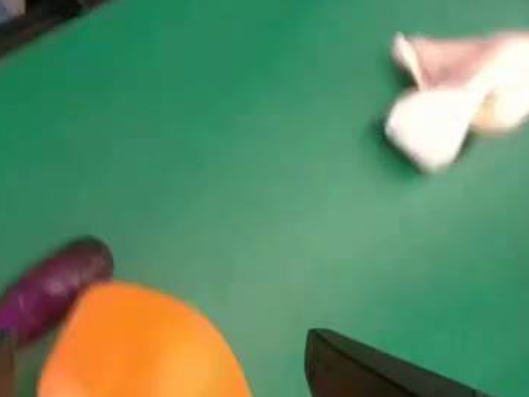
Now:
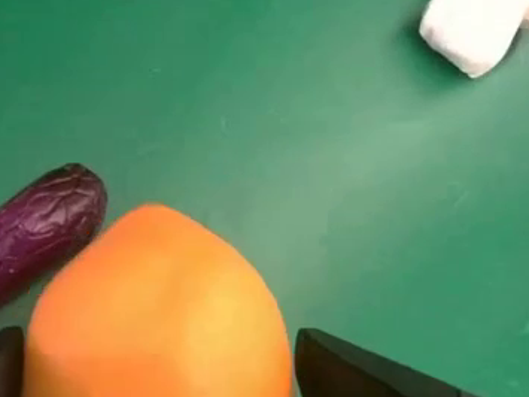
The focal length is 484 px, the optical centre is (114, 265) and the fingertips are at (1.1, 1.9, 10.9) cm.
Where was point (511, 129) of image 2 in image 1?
[461, 216]
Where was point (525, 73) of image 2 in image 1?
[473, 171]
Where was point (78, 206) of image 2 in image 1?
[90, 274]
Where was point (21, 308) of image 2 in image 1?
[40, 350]
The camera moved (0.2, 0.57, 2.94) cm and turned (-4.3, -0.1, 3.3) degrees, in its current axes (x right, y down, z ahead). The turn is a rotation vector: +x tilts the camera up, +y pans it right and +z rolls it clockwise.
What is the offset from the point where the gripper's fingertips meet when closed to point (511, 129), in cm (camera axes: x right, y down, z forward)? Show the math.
Same point in image 1: (461, 216)
Lens distortion: small
Without the rotation = (461, 216) rotated by (4.3, 0.1, -3.3) degrees = (462, 159)
Shift in x = 462 - 511 = -49 px
Pixels from centre = 462 - 114 = 348 px
Depth = (focal length * move right - pixels from centre * move ahead) / shift = (484 * 0.2 - 348 * 2.94) / (-49) = (96.8 - 1023.12) / (-49) = -926.32 / (-49) = 18.9 cm
Right of the camera: about 15.7 cm
Down from the camera: about -5.3 cm
From the fingertips = (right, down, depth) - fingertips = (15.7, -5.3, 18.9) - (1.1, 1.9, 10.9) = (14.6, -7.2, 8.0) cm
Would closing now pinch that exact spot? no
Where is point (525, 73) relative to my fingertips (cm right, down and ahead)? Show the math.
Same point in image 1: (473, 171)
Lens distortion: small
Without the rotation = (473, 171) rotated by (4.3, 0.1, -3.3) degrees = (474, 111)
Shift in x = 474 - 525 = -51 px
Pixels from centre = 474 - 114 = 360 px
Depth = (focal length * move right - pixels from centre * move ahead) / shift = (484 * 0.2 - 360 * 2.94) / (-51) = (96.8 - 1058.4) / (-51) = -961.6 / (-51) = 18.9 cm
Right of the camera: about 16.2 cm
Down from the camera: about -7.5 cm
From the fingertips = (right, down, depth) - fingertips = (16.2, -7.5, 18.9) - (1.1, 1.9, 10.9) = (15.1, -9.4, 8.0) cm
Would closing now pinch that exact spot? no
